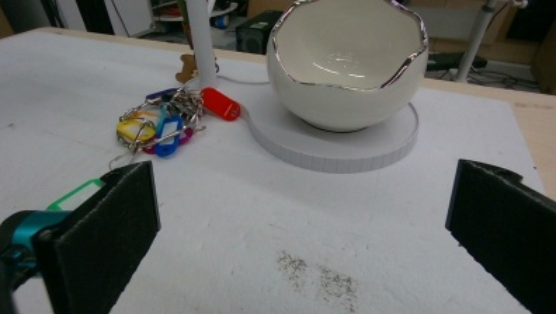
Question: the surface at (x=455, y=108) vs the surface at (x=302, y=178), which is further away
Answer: surface at (x=455, y=108)

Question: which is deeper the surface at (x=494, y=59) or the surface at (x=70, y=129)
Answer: surface at (x=494, y=59)

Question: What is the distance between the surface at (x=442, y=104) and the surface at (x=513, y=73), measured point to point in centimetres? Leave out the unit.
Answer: 222.9

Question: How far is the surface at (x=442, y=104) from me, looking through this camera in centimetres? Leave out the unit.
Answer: 34.7

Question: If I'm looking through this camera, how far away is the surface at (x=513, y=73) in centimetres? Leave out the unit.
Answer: 204.3

